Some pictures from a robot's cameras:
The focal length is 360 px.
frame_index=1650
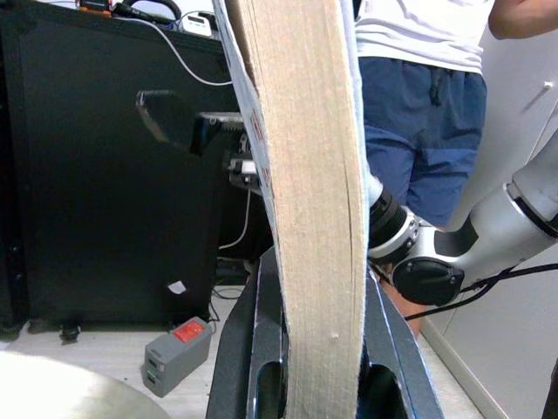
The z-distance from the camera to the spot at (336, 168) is 6 centimetres.
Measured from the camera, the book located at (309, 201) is 6 centimetres away.
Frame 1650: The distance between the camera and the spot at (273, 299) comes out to 8 centimetres.
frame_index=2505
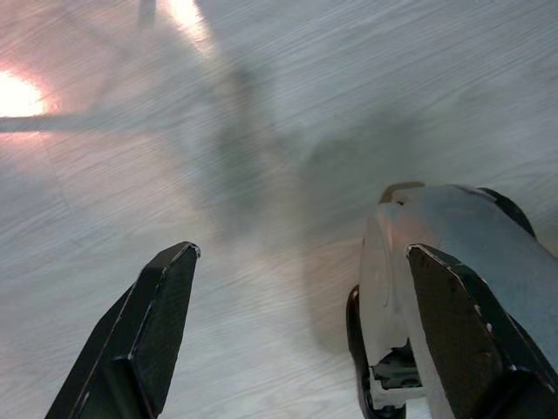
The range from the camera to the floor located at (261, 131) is 47 centimetres.
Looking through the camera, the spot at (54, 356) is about 50 centimetres away.
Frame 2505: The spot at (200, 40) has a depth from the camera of 49 centimetres.
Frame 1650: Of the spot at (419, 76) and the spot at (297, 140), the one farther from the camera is the spot at (419, 76).
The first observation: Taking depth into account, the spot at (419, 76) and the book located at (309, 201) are 89 centimetres apart.
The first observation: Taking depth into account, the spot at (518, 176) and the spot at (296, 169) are 31 centimetres apart.
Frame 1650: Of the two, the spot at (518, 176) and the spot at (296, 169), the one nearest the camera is the spot at (296, 169).
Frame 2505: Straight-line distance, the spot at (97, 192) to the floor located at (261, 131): 24 centimetres.
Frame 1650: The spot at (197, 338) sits 89 centimetres from the camera.
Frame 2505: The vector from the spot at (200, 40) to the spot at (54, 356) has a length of 48 centimetres.
